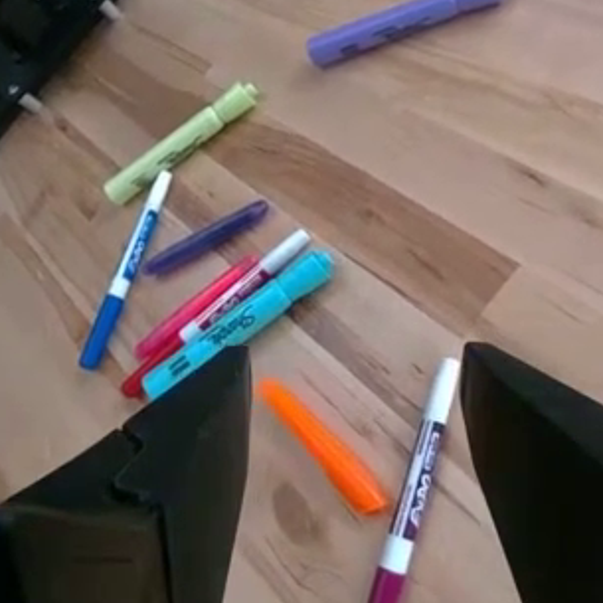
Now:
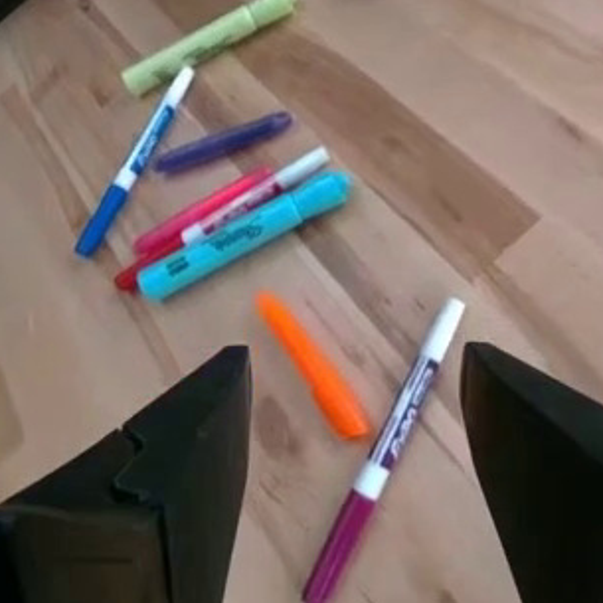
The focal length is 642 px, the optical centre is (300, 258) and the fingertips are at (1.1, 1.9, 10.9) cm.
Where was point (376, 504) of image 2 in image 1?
[407, 578]
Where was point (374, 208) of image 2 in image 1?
[359, 280]
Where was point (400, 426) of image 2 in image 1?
[416, 493]
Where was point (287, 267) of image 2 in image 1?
[284, 351]
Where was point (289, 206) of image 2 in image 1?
[277, 291]
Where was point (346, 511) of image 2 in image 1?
[377, 589]
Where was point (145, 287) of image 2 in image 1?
[150, 391]
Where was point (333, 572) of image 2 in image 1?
out of view
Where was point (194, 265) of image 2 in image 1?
[195, 363]
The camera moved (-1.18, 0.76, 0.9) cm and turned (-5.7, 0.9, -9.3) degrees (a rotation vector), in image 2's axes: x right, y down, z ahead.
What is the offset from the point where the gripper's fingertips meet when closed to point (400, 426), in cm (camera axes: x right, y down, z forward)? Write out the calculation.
Match in image 1: (416, 493)
Lens distortion: small
Corrected for the turn = (416, 493) rotated by (5.7, -0.9, 9.3) degrees = (369, 437)
Parallax in x = 369 - 400 = -31 px
Pixels from centre = 369 - 300 = 69 px
Depth = (focal length × move right - pixels from centre × move ahead) / parallax = (642 × (-1.18) - 69 × 0.9) / (-31) = (-757.56 - 62.1) / (-31) = -819.66 / (-31) = 26.4 cm
Right of the camera = (x - centre x) × depth / focal length = (400 - 300) × 26.4 / 642 = 4.1 cm
Down from the camera = (y - centre y) × depth / focal length = (426 - 258) × 26.4 / 642 = 6.9 cm
From the fingertips = (right, down, depth) - fingertips = (4.1, 6.9, 26.4) - (1.1, 1.9, 10.9) = (3.0, 5.0, 15.5) cm
If I closed now, would that point be between the fingertips? no
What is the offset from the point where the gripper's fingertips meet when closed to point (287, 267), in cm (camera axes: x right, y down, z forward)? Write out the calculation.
Match in image 1: (284, 351)
Lens distortion: small
Corrected for the turn = (284, 351) rotated by (5.7, -0.9, 9.3) degrees = (265, 282)
Parallax in x = 265 - 287 = -22 px
Pixels from centre = 265 - 300 = -35 px
Depth = (focal length × move right - pixels from centre × move ahead) / parallax = (642 × (-1.18) - (-35) × 0.9) / (-22) = (-757.56 - (-31.5)) / (-22) = -726.06 / (-22) = 33.0 cm
Right of the camera = (x - centre x) × depth / focal length = (287 - 300) × 33.0 / 642 = -0.7 cm
Down from the camera = (y - centre y) × depth / focal length = (267 - 258) × 33.0 / 642 = 0.5 cm
From the fingertips = (right, down, depth) - fingertips = (-0.7, 0.5, 33.0) - (1.1, 1.9, 10.9) = (-1.8, -1.4, 22.1) cm
If I closed now, would that point be between the fingertips? no
